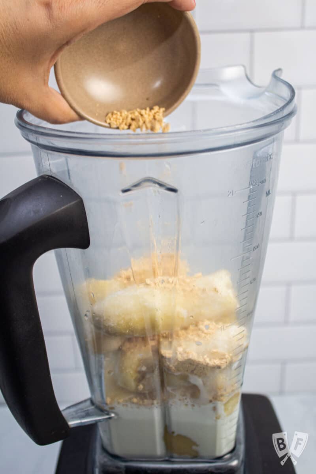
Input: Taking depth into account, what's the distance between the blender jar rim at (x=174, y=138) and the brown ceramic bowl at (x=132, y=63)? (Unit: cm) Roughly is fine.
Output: Just about 13 centimeters.
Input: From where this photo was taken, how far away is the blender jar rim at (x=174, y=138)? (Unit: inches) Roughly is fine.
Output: The depth is 17 inches.
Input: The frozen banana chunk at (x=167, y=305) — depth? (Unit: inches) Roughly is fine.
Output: Depth: 20 inches.
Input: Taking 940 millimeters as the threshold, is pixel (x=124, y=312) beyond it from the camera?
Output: No
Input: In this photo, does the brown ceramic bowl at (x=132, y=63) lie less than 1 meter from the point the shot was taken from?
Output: Yes
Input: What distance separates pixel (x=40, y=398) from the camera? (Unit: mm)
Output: I'd estimate 494 millimeters.
